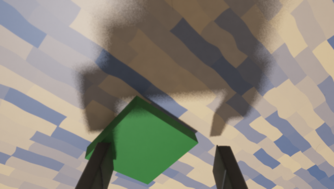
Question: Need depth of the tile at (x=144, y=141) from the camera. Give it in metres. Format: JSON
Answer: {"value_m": 0.129}

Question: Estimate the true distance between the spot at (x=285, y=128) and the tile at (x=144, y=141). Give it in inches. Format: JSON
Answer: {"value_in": 4.2}

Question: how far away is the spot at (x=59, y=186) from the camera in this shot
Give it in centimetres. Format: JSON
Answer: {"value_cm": 15.4}

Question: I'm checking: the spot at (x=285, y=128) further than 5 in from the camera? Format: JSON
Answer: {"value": true}

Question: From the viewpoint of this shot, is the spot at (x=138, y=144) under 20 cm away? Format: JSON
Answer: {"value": true}

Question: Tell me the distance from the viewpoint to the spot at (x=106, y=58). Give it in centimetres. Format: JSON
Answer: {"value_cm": 10.7}

